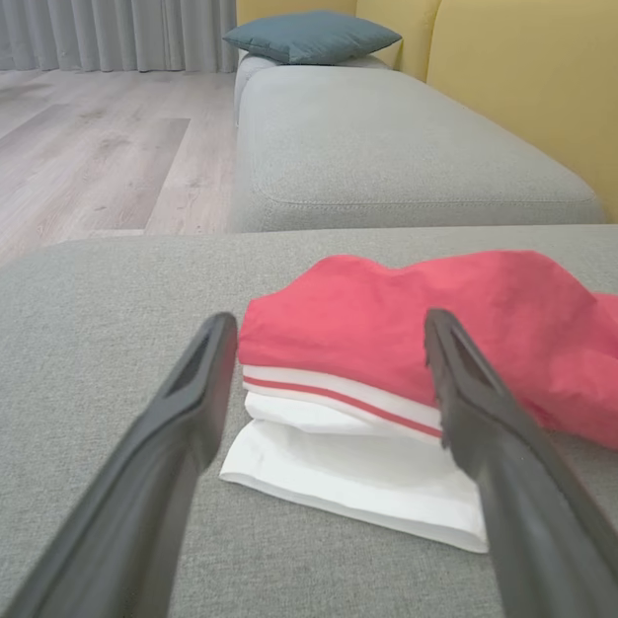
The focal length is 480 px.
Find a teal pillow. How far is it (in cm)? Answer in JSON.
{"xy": [316, 37], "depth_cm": 161.5}
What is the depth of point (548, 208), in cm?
70.8
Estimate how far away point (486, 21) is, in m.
1.20
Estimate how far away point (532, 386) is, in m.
0.22
